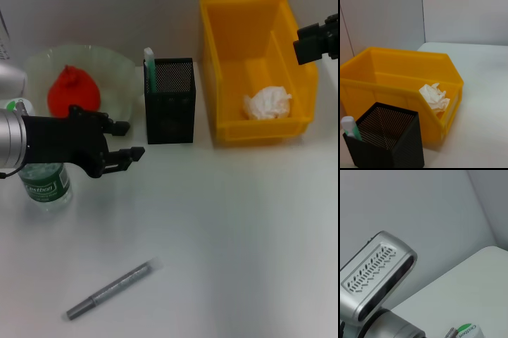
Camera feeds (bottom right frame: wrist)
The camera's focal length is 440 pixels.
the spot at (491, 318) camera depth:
30.3 in
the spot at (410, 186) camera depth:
35.6 in
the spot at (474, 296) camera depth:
33.4 in
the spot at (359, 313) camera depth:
14.4 in
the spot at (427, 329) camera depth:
32.5 in
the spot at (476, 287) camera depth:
34.3 in
